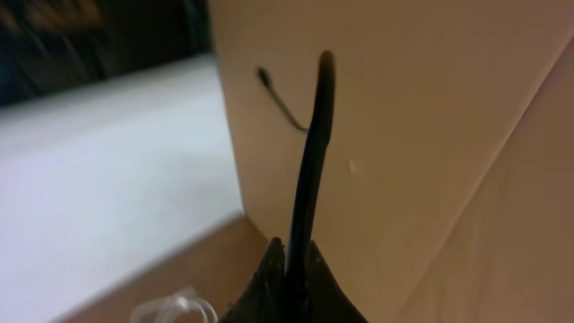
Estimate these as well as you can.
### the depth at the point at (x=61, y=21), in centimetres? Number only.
55.4

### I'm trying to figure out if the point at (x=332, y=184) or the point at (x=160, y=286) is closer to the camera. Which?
point at (x=332, y=184)

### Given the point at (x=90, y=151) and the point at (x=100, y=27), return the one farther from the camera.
point at (x=100, y=27)

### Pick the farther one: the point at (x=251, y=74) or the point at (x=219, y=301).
point at (x=219, y=301)

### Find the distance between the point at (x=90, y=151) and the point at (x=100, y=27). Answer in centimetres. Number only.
25.6

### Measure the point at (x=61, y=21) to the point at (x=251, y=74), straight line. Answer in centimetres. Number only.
43.3

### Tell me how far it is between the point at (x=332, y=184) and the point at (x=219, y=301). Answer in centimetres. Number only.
36.7

